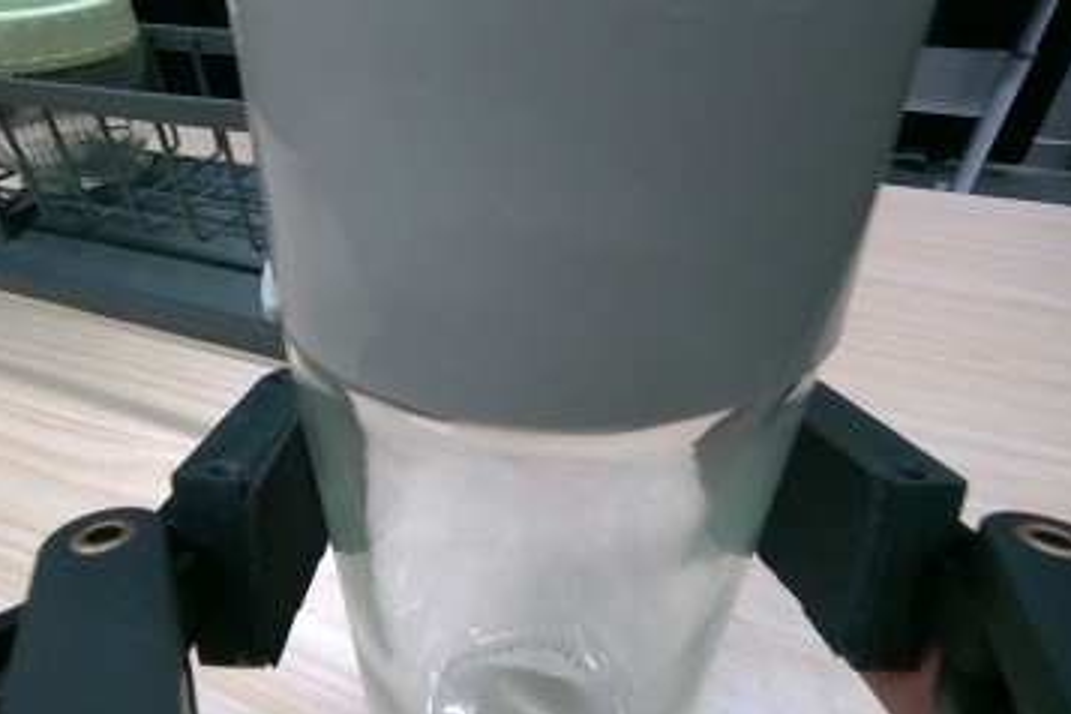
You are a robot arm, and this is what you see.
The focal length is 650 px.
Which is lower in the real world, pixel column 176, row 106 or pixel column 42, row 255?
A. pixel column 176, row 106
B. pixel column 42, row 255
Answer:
B
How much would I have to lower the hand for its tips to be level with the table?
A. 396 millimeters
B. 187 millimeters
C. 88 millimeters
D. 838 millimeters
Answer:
C
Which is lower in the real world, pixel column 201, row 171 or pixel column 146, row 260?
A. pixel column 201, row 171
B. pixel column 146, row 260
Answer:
B
